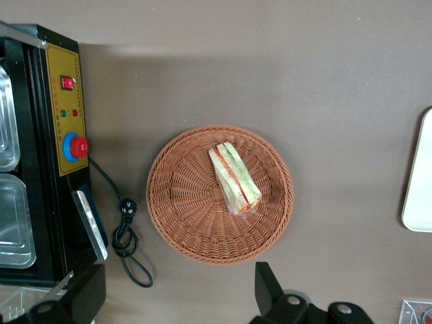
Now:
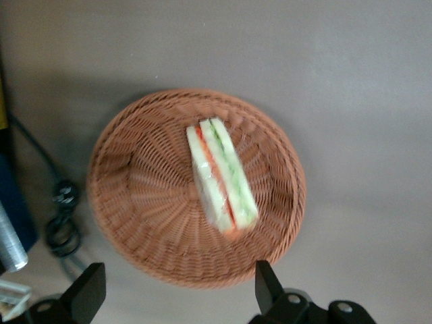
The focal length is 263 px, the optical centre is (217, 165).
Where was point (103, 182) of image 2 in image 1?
[156, 193]
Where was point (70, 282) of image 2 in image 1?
[130, 280]
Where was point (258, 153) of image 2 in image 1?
[257, 161]
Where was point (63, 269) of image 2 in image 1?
[126, 269]
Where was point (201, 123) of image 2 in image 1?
[217, 146]
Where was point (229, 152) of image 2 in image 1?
[238, 161]
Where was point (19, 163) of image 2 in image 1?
[94, 190]
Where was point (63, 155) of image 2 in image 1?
[124, 180]
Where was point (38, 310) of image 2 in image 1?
on the gripper
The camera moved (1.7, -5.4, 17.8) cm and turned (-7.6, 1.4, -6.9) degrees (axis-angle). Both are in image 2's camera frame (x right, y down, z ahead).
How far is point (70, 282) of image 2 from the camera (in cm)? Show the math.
In image 1: (130, 280)
Lens distortion: small
Corrected for the turn = (130, 280) rotated by (7.6, -1.4, 6.9) degrees = (116, 230)
Disparity in y = 230 - 282 = -52 px
Pixels from centre = 230 - 165 = 65 px
Depth = (focal length · move down - pixels from centre · move ahead) / disparity = (263 · (-5.4) - 65 · 17.8) / (-52) = (-1420.2 - 1157) / (-52) = -2577.2 / (-52) = 49.6 cm
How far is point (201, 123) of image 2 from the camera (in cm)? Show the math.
In image 1: (217, 146)
Lens distortion: small
Corrected for the turn = (217, 146) rotated by (7.6, -1.4, 6.9) degrees = (215, 110)
Disparity in x = 215 - 201 = 14 px
Pixels from centre = 215 - 217 = -2 px
Depth = (focal length · move right - pixels from centre · move ahead) / disparity = (263 · 1.7 - (-2) · 17.8) / 14 = (447.1 - (-35.6)) / 14 = 482.7 / 14 = 34.5 cm
